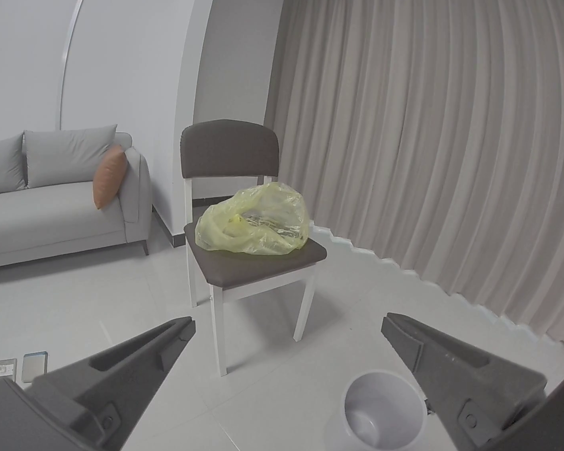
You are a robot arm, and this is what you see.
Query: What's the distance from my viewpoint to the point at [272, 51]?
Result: Close to 6.3 feet.
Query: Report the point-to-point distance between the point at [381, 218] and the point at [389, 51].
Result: About 4.4 feet.
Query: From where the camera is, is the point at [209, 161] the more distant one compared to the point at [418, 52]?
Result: no
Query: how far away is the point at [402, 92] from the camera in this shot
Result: I'd say 4.0 feet.
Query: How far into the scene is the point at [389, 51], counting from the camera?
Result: 3.9 feet from the camera.
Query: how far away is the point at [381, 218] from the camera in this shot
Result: Close to 5.1 feet.
